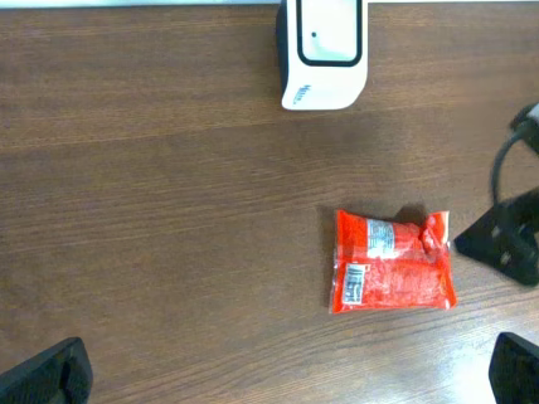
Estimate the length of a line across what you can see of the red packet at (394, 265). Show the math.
True size ≈ 9.4 cm
Edges: (394, 223), (394, 307)
Size in pixels = 307 − 223 = 84 px
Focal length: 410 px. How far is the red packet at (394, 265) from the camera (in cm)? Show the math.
Depth = focal length × true size ÷ size in pixels = 410 × 9.4 ÷ 84 = 45.9 cm
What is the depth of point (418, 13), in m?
0.56
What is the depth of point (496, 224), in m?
0.31
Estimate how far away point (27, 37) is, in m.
0.42
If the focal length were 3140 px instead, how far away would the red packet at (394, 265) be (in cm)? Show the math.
Depth = focal length × true size ÷ size in pixels = 3140 × 9.4 ÷ 84 = 351.4 cm
